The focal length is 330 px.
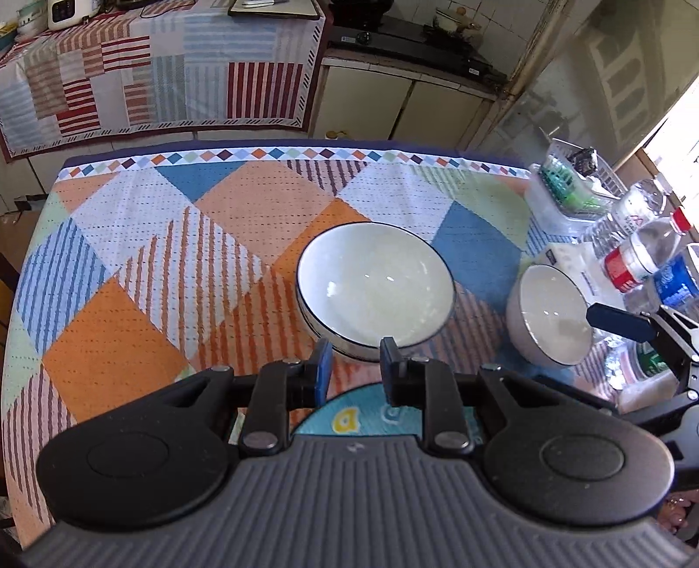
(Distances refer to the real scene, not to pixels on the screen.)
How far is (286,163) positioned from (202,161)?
0.354 ft

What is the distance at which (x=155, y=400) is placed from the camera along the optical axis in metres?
0.07

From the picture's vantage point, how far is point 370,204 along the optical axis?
15.10 inches

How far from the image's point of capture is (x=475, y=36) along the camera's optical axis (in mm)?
1072

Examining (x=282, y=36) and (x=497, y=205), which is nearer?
(x=497, y=205)

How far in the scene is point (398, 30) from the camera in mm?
998

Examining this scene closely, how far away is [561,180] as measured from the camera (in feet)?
1.28

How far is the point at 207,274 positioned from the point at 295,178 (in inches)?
6.27

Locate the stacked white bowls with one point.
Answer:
(374, 291)

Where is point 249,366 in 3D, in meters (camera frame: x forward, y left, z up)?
(0.255, 0.087, -0.081)

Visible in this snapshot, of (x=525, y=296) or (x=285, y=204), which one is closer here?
(x=525, y=296)

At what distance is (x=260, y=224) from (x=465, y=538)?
1.086 feet

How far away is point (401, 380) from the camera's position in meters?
0.10

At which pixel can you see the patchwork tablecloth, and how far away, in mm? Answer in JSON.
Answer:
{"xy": [131, 262], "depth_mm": 271}

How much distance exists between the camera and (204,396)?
7.5cm

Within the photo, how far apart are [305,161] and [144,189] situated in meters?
0.20

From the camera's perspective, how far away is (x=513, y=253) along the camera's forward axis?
401mm

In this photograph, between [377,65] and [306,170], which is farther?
[377,65]

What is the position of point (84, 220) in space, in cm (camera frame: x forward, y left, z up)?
(27.7, 31.0, 5.7)
